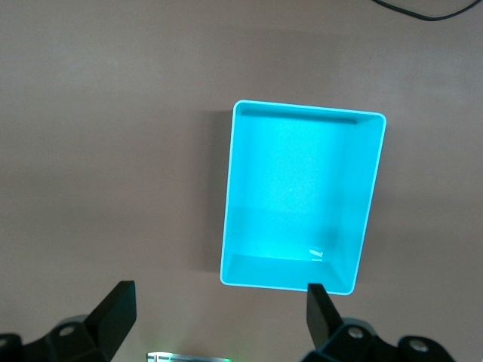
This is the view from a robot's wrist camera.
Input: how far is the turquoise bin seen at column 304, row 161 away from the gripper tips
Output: roughly 0.411 m
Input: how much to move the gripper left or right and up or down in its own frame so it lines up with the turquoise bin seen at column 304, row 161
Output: right: 0.128 m, then up: 0.053 m
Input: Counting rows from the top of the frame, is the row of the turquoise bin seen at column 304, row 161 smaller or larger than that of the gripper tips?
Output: smaller
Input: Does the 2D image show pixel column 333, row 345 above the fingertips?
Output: no
